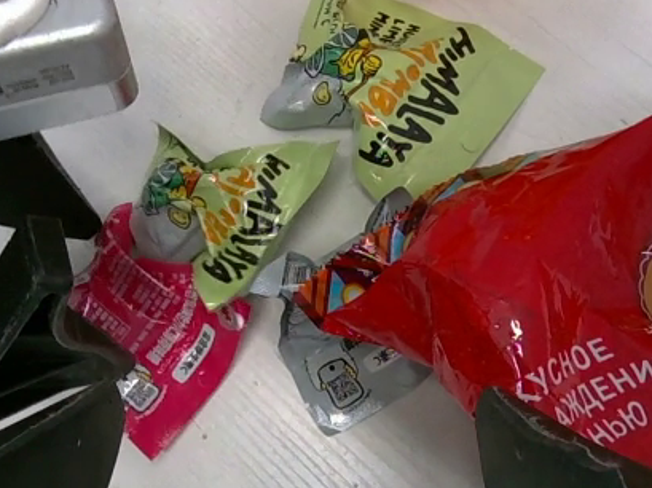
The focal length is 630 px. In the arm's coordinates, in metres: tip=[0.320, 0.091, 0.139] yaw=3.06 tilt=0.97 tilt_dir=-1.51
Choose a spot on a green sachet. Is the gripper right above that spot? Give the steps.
Green sachet: at (428, 86)
Spot straight below the gripper: (366, 388)
Gap right in the picture ≈ 0.027 m
Gap up in the picture ≈ 0.122 m
Picture right, in the arm's axes = (cos(yaw), sin(yaw)) = (cos(3.06), sin(3.06)) = (-0.997, 0.082)
Picture up, in the arm's axes = (-sin(yaw), cos(yaw)) = (-0.082, -0.997)
Move = gap right × picture right + gap up × picture up = 0.027 × (-0.997, 0.082) + 0.122 × (-0.082, -0.997) = (-0.037, -0.119) m
Target = tip + move = (0.320, 0.091) + (-0.037, -0.119) = (0.283, -0.028) m
Length of the move = √((-0.037)² + (-0.119)²) = 0.125 m
Lined up (within 0.02 m)? 0.125 ≥ 0.02, so no
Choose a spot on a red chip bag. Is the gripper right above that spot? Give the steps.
Red chip bag: at (633, 278)
Spot straight below the gripper: (366, 388)
Gap right in the picture ≈ 0.089 m
Gap up in the picture ≈ 0.035 m
Picture right, in the arm's axes = (cos(yaw), sin(yaw)) = (cos(3.06), sin(3.06)) = (-0.997, 0.082)
Picture up, in the arm's axes = (-sin(yaw), cos(yaw)) = (-0.082, -0.997)
Move = gap right × picture right + gap up × picture up = 0.089 × (-0.997, 0.082) + 0.035 × (-0.082, -0.997) = (-0.092, -0.028) m
Target = tip + move = (0.320, 0.091) + (-0.092, -0.028) = (0.228, 0.063) m
Length of the move = √((-0.092)² + (-0.028)²) = 0.096 m
Lined up (within 0.02 m)? 0.096 ≥ 0.02, so no
